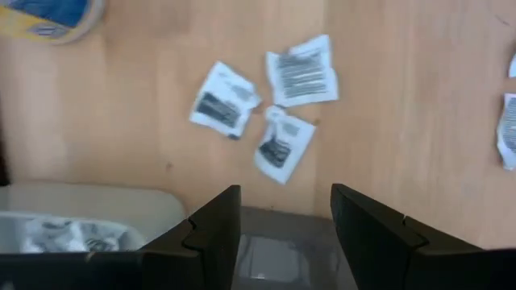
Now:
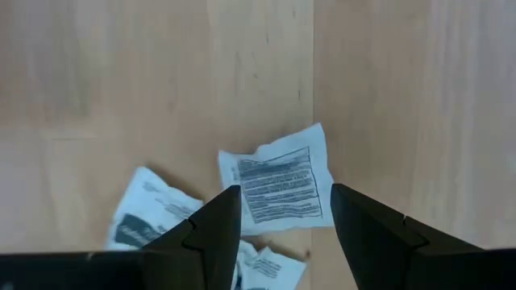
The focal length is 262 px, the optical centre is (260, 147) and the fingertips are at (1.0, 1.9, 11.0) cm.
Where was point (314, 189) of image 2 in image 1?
[323, 74]
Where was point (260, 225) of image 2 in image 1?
[288, 100]
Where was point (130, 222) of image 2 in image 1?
[208, 97]
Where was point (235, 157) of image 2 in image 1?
[276, 56]
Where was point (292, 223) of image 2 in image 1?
[308, 99]
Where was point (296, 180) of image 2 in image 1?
[312, 68]
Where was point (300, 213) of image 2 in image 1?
[314, 89]
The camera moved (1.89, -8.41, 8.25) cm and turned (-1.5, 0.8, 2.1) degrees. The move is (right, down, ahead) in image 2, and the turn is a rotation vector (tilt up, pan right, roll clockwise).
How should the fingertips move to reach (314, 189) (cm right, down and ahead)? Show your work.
In image 1: (323, 74)
Lens distortion: small
Without the rotation = (323, 74) rotated by (1.5, -0.8, -2.1) degrees = (317, 65)
Parallax in y = 65 - 189 = -124 px
Pixels from centre = 65 - 147 = -82 px
Depth = (focal length * move down - pixels from centre * move ahead) / parallax = (262 * (-8.41) - (-82) * 8.25) / (-124) = (-2203.42 - (-676.5)) / (-124) = -1526.92 / (-124) = 12.3 cm
Right of the camera = (x - centre x) * depth / focal length = (314 - 260) * 12.3 / 262 = 2.5 cm
Down from the camera = (y - centre y) * depth / focal length = (189 - 147) * 12.3 / 262 = 2.0 cm
Offset = (right, down, depth) - fingertips = (2.5, 2.0, 12.3) - (1.0, 1.9, 11.0) = (1.5, 0.1, 1.3) cm
Between the fingers? maybe
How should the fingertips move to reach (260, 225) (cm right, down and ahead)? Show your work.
In image 1: (288, 100)
Lens distortion: small
Without the rotation = (288, 100) rotated by (1.5, -0.8, -2.1) degrees = (283, 92)
Parallax in y = 92 - 225 = -133 px
Pixels from centre = 92 - 147 = -55 px
Depth = (focal length * move down - pixels from centre * move ahead) / parallax = (262 * (-8.41) - (-55) * 8.25) / (-133) = (-2203.42 - (-453.75)) / (-133) = -1749.67 / (-133) = 13.2 cm
Right of the camera = (x - centre x) * depth / focal length = (260 - 260) * 13.2 / 262 = 0.0 cm
Down from the camera = (y - centre y) * depth / focal length = (225 - 147) * 13.2 / 262 = 3.9 cm
Offset = (right, down, depth) - fingertips = (0.0, 3.9, 13.2) - (1.0, 1.9, 11.0) = (-1.0, 2.0, 2.2) cm
Between the fingers? no
